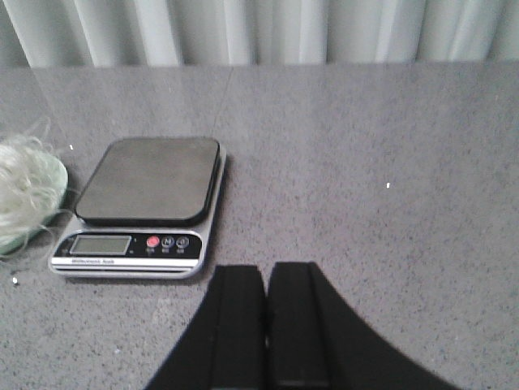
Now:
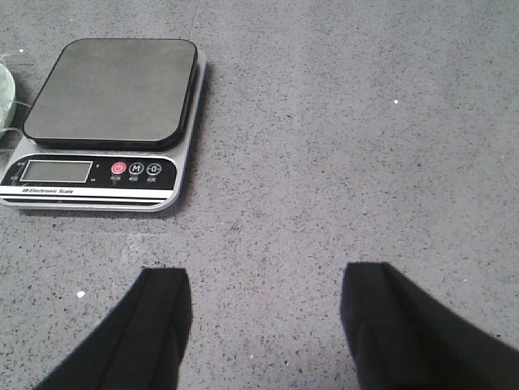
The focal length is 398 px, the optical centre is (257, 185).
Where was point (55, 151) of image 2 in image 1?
[100, 228]
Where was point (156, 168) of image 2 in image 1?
[184, 241]
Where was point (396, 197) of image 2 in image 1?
[392, 265]
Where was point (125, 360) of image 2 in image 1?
on the gripper
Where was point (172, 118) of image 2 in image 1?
[198, 200]
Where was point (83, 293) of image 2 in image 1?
[119, 351]
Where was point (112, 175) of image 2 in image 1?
[147, 248]
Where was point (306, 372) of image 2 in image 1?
out of view
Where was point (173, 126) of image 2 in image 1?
[199, 206]
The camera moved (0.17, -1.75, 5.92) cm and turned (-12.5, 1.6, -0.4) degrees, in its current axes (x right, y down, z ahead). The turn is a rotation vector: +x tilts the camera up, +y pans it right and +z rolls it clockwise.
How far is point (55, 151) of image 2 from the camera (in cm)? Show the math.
Match in image 1: (100, 228)
Lens distortion: small
Corrected for the turn = (100, 228) rotated by (12.5, -1.6, 0.4) degrees = (87, 140)
Parallax in x = 87 - 55 = 32 px
Pixels from centre = 87 - 257 = -170 px
Depth = (focal length * move right - pixels from centre * move ahead) / parallax = (398 * 0.17 - (-170) * 5.92) / 32 = (67.66 - (-1006.4)) / 32 = 1074.06 / 32 = 33.6 cm
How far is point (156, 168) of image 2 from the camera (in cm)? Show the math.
Match in image 1: (184, 241)
Lens distortion: small
Corrected for the turn = (184, 241) rotated by (12.5, -1.6, 0.4) degrees = (173, 153)
Parallax in x = 173 - 156 = 17 px
Pixels from centre = 173 - 257 = -84 px
Depth = (focal length * move right - pixels from centre * move ahead) / parallax = (398 * 0.17 - (-84) * 5.92) / 17 = (67.66 - (-497.28)) / 17 = 564.94 / 17 = 33.2 cm
